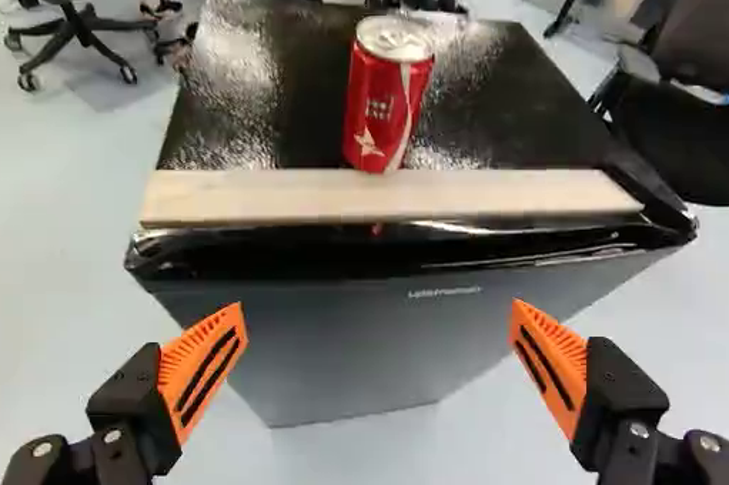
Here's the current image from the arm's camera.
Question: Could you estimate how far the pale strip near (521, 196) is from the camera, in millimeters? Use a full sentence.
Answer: The camera sees the pale strip near (521, 196) at a depth of 311 mm.

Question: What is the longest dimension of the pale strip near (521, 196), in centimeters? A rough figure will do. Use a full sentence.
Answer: The longest side of the pale strip near (521, 196) is approximately 42 cm.

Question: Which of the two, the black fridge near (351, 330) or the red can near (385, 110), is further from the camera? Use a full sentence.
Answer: When the black fridge near (351, 330) and the red can near (385, 110) are compared by camera distance, the farther is the black fridge.

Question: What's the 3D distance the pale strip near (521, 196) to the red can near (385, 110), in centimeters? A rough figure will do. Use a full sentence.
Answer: Taking depth into account, the pale strip near (521, 196) and the red can near (385, 110) are 15 cm apart.

